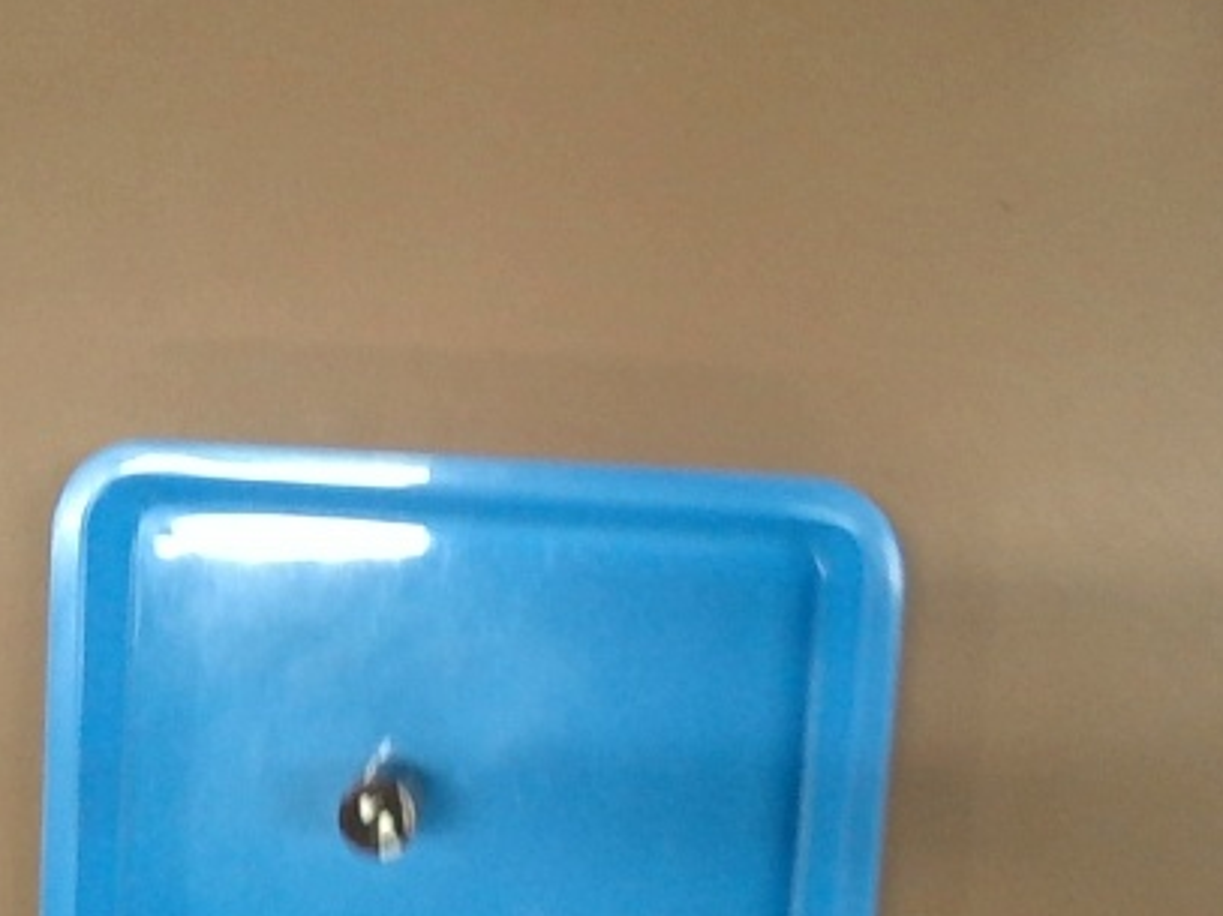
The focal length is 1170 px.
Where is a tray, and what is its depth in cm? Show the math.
Location: (473, 470)
Opposite edges: (47, 765), (881, 815)
Span in the image = √((881 - 47)² + (815 - 765)²) = 835 px
Physical span ≈ 33.5 cm
Depth = focal length × physical span / span in the image = 1170 × 33.5 / 835 = 46.9 cm
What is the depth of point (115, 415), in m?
0.482
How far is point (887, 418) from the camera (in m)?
0.472
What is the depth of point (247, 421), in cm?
48.0
